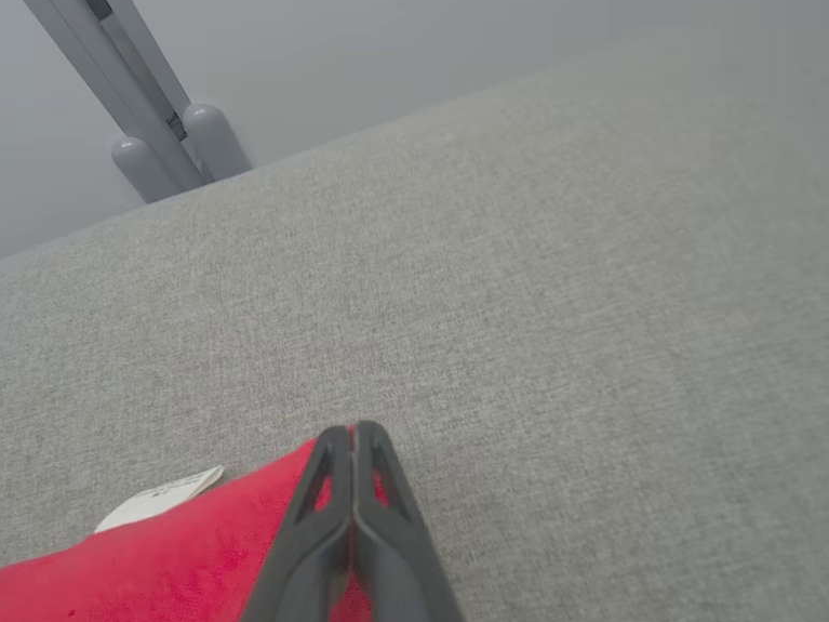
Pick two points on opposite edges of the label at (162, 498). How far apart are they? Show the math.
True size: about 4.3 cm
Edges: (99, 521), (224, 476)
Size in pixels = sqrt((224 - 99)^2 + (521 - 476)^2) = 133 px
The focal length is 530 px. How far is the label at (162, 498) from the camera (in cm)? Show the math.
Depth = focal length * true size / size in pixels = 530 * 4.3 / 133 = 17.1 cm
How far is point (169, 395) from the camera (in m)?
0.187
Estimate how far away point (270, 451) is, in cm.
16.5
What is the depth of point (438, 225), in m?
0.191
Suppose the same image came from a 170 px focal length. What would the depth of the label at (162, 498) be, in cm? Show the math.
Depth = focal length * true size / size in pixels = 170 * 4.3 / 133 = 5.5 cm
